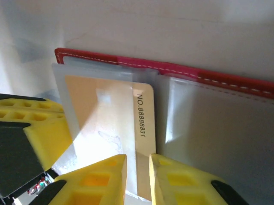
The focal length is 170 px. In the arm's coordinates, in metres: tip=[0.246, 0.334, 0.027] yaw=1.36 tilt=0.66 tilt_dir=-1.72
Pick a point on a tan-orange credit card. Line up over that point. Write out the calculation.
Tan-orange credit card: pixel (106, 111)
Spot straight below the gripper: (143, 157)
Error right in the image ~ -0.023 m
Error up in the image ~ 0.026 m
Image right, in the arm's axes = (cos(yaw), sin(yaw)) = (cos(1.36), sin(1.36)) = (0.209, 0.978)
Image up, in the arm's axes = (-sin(yaw), cos(yaw)) = (-0.978, 0.209)
Move = error right * image right + error up * image up = -0.023 * (0.209, 0.978) + 0.026 * (-0.978, 0.209) = (-0.030, -0.017) m
Goal = tip + move = (0.246, 0.334) + (-0.030, -0.017) = (0.216, 0.317) m
Length of the move = sqrt((-0.030)**2 + (-0.017)**2) = 0.034 m
Already lined up (within 0.02 m)? 0.034 >= 0.02, so no
